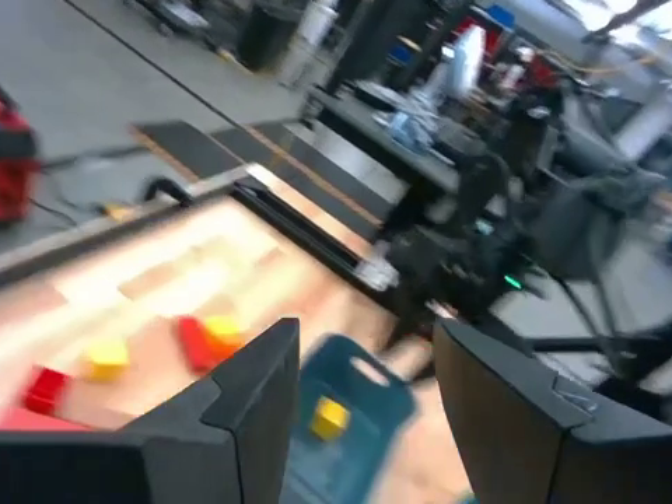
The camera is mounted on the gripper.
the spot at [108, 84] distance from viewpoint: 2820 mm
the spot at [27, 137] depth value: 1416 mm
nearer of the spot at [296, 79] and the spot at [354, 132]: the spot at [354, 132]
